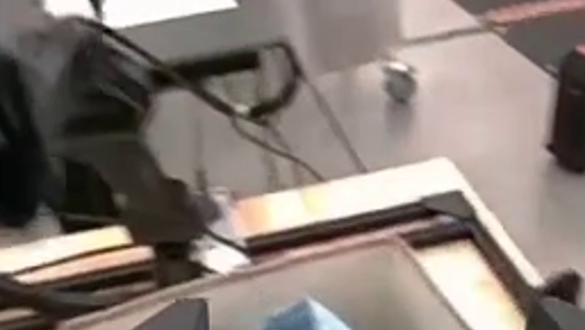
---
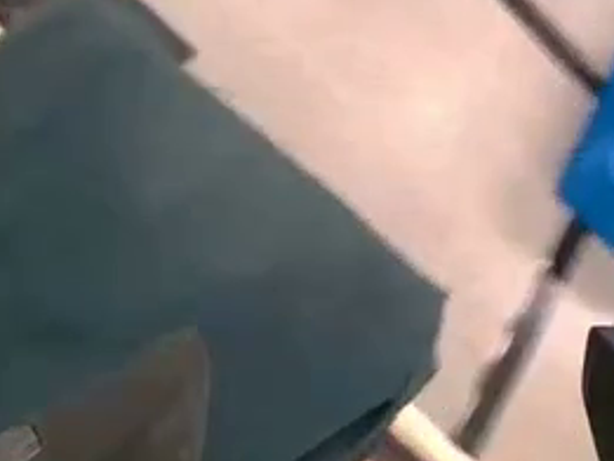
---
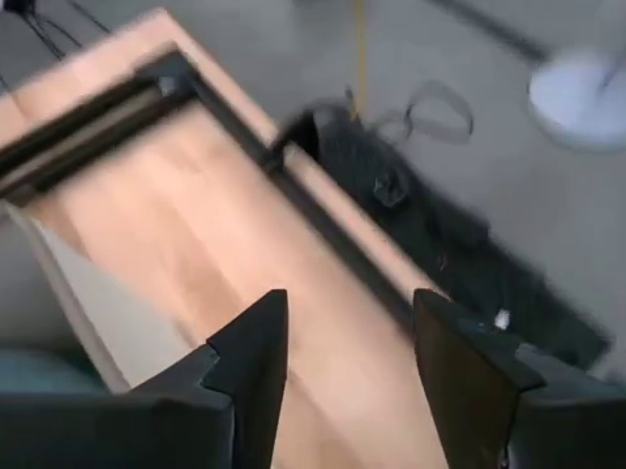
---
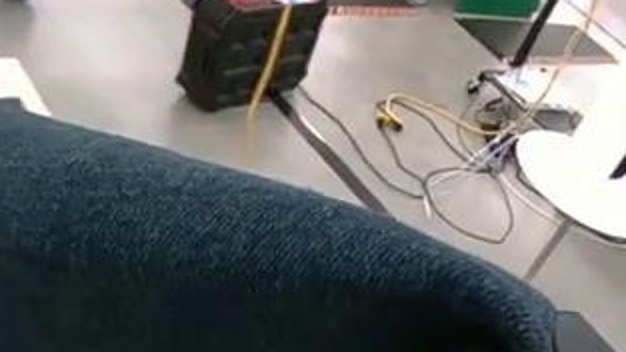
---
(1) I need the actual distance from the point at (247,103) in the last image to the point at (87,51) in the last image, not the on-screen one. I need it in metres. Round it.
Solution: Estimated: 0.5 m.
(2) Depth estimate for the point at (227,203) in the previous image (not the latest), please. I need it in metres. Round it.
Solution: About 0.4 m.
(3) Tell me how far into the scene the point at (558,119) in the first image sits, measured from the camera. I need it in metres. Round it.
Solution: 2.4 m.
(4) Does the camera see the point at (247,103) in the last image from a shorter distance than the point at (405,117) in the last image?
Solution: Yep
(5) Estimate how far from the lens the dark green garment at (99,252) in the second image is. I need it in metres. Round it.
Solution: Estimated at 0.4 m.
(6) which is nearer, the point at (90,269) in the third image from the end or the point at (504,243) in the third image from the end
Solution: Pretty sure it's the point at (90,269) in the third image from the end.
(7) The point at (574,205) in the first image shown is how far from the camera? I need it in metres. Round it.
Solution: About 2.3 m.
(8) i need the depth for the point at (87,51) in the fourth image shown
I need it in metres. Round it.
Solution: Roughly 2.4 m.
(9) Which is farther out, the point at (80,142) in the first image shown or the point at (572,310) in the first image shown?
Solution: My answer is the point at (80,142) in the first image shown.
